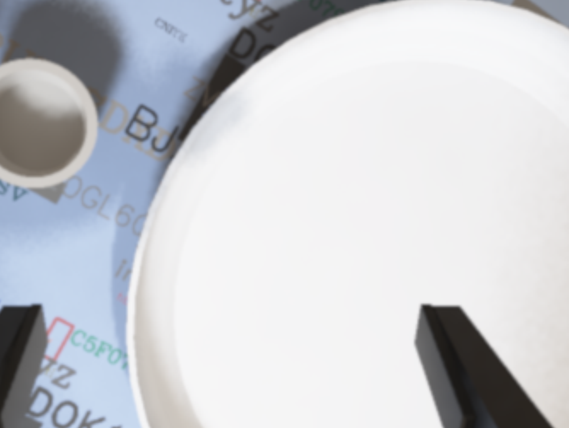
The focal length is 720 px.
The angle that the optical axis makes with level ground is 73°.
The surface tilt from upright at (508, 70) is 60°.
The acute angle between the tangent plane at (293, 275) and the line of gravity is 90°.
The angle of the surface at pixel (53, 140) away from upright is 90°.
